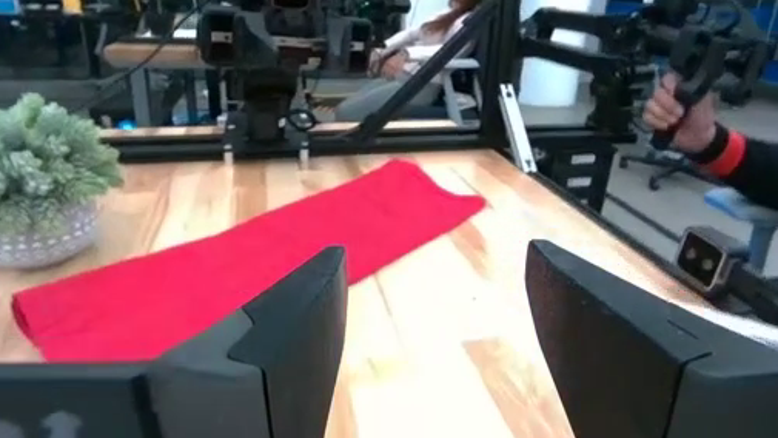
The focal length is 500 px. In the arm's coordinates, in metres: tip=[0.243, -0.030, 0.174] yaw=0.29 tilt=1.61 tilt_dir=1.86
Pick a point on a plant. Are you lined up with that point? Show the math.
Plant: at (2, 165)
Where the gripper would land if lowered vertically: below the image
Offset right in the image ≈ -0.309 m
Offset up in the image ≈ 0.266 m
Image right, in the arm's axes = (cos(yaw), sin(yaw)) = (cos(0.29), sin(0.29)) = (0.958, 0.286)
Image up, in the arm's axes = (-sin(yaw), cos(yaw)) = (-0.286, 0.958)
Move = offset right * image right + offset up * image up = -0.309 * (0.958, 0.286) + 0.266 * (-0.286, 0.958) = (-0.372, 0.166) m
Target = tip + move = (0.243, -0.030) + (-0.372, 0.166) = (-0.129, 0.136) m
Distance to move = sqrt((-0.372)^2 + 0.166^2) = 0.407 m
Lined up (within 0.02 m)? 0.407 >= 0.02, so no
